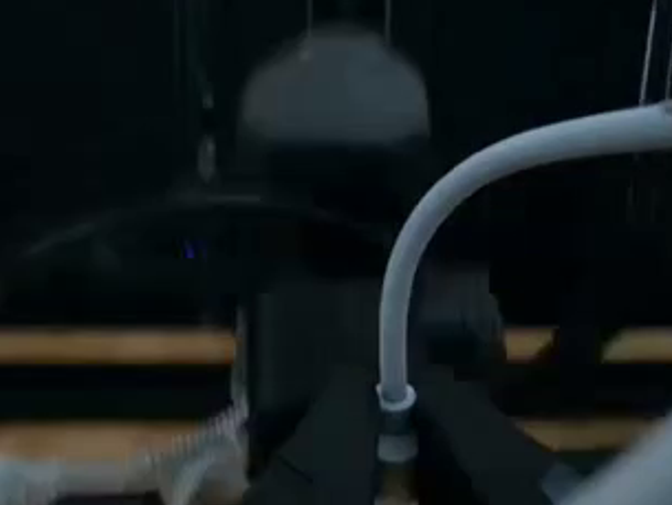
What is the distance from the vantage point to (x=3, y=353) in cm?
58.6

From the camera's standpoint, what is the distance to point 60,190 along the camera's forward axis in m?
1.007

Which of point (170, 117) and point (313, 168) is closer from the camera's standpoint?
point (313, 168)

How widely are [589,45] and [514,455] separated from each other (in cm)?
130.4

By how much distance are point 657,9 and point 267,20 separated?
0.715 meters

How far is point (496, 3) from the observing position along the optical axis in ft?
3.931

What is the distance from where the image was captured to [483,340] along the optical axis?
0.609 ft

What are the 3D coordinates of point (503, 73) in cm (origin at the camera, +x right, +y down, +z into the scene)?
(28.2, -30.1, 122.1)

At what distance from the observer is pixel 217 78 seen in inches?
38.66

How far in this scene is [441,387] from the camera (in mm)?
95

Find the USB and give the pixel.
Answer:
(525, 151)

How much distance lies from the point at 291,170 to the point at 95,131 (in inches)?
33.43

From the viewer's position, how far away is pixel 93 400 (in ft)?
1.667

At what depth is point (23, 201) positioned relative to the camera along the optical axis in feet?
3.313

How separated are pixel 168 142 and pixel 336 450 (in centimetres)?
97.0

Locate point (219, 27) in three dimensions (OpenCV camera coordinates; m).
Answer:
(-0.158, -0.302, 0.966)

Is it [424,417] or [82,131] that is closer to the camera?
[424,417]

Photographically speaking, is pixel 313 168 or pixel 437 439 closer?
pixel 437 439
